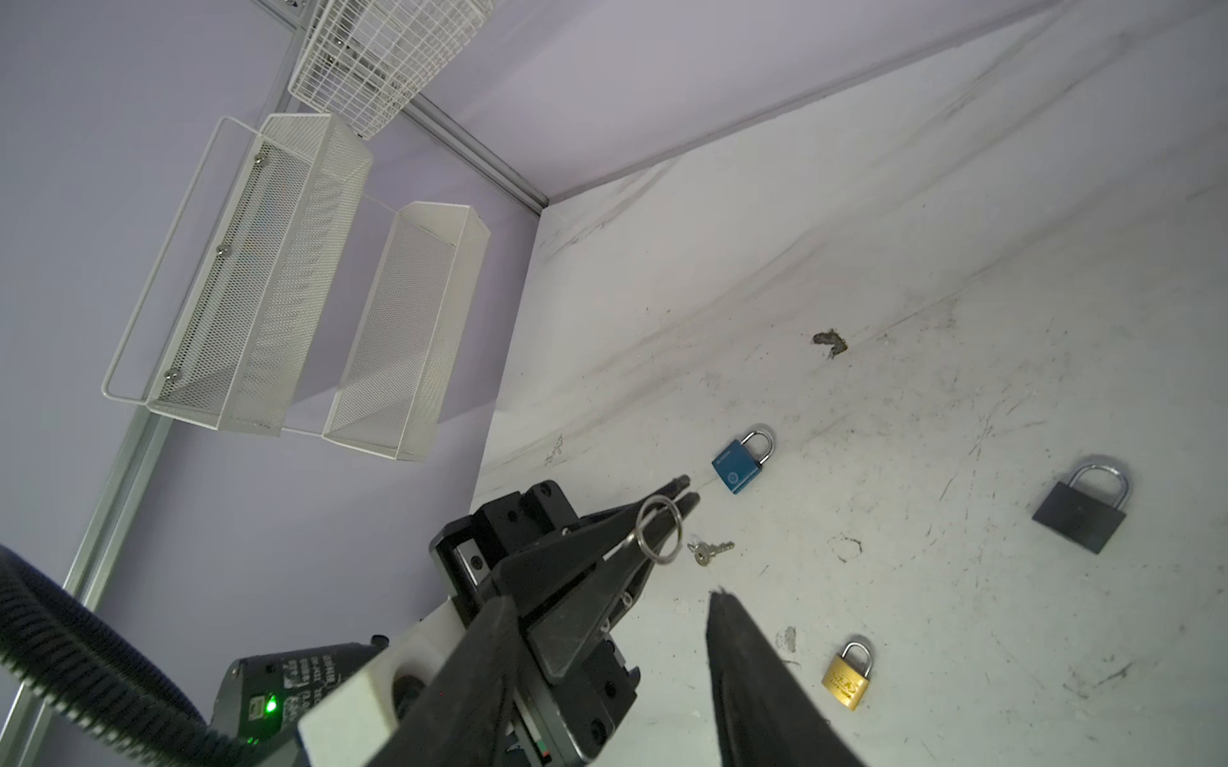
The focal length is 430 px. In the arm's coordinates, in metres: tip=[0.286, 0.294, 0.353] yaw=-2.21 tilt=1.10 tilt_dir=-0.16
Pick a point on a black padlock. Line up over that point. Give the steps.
Black padlock: at (1072, 512)
Going straight down, the gripper lands at: (906, 596)
Offset right in the image ≈ 0.103 m
Offset up in the image ≈ 0.044 m
Image right, in the arm's axes = (cos(yaw), sin(yaw)) = (cos(-2.21), sin(-2.21)) = (-0.597, -0.803)
Image up, in the arm's axes = (-sin(yaw), cos(yaw)) = (0.803, -0.597)
Move = offset right × image right + offset up × image up = 0.103 × (-0.597, -0.803) + 0.044 × (0.803, -0.597) = (-0.026, -0.109) m
New position = tip + move = (0.286, 0.294) + (-0.026, -0.109) = (0.260, 0.185) m
Distance to move = √((-0.026)² + (-0.109)²) = 0.112 m
Already lined up (within 0.02 m)? 0.112 ≥ 0.02, so no
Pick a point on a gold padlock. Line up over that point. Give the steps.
Gold padlock: at (846, 682)
Going straight down, the gripper lands at: (906, 596)
Offset right in the image ≈ -0.050 m
Offset up in the image ≈ -0.053 m
Image right, in the arm's axes = (cos(yaw), sin(yaw)) = (cos(-2.21), sin(-2.21)) = (-0.597, -0.803)
Image up, in the arm's axes = (-sin(yaw), cos(yaw)) = (0.803, -0.597)
Move = offset right × image right + offset up × image up = -0.050 × (-0.597, -0.803) + (-0.053) × (0.803, -0.597) = (-0.013, 0.072) m
New position = tip + move = (0.286, 0.294) + (-0.013, 0.072) = (0.273, 0.366) m
Distance to move = √((-0.013)² + 0.072²) = 0.073 m
Already lined up (within 0.02 m)? 0.073 ≥ 0.02, so no
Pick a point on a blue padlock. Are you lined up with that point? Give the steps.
Blue padlock: at (735, 464)
Going straight down, the gripper lands at: (906, 596)
Offset right in the image ≈ -0.110 m
Offset up in the image ≈ 0.108 m
Image right, in the arm's axes = (cos(yaw), sin(yaw)) = (cos(-2.21), sin(-2.21)) = (-0.597, -0.803)
Image up, in the arm's axes = (-sin(yaw), cos(yaw)) = (0.803, -0.597)
Move = offset right × image right + offset up × image up = -0.110 × (-0.597, -0.803) + 0.108 × (0.803, -0.597) = (0.152, 0.024) m
New position = tip + move = (0.286, 0.294) + (0.152, 0.024) = (0.438, 0.318) m
Distance to move = √(0.152² + 0.024²) = 0.154 m
Lined up (within 0.02 m)? 0.154 ≥ 0.02, so no
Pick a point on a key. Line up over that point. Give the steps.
Key: at (705, 550)
Going straight down, the gripper lands at: (906, 596)
Offset right in the image ≈ -0.159 m
Offset up in the image ≈ 0.038 m
Image right, in the arm's axes = (cos(yaw), sin(yaw)) = (cos(-2.21), sin(-2.21)) = (-0.597, -0.803)
Image up, in the arm's axes = (-sin(yaw), cos(yaw)) = (0.803, -0.597)
Move = offset right × image right + offset up × image up = -0.159 × (-0.597, -0.803) + 0.038 × (0.803, -0.597) = (0.125, 0.105) m
New position = tip + move = (0.286, 0.294) + (0.125, 0.105) = (0.411, 0.399) m
Distance to move = √(0.125² + 0.105²) = 0.163 m
Already lined up (within 0.02 m)? 0.163 ≥ 0.02, so no
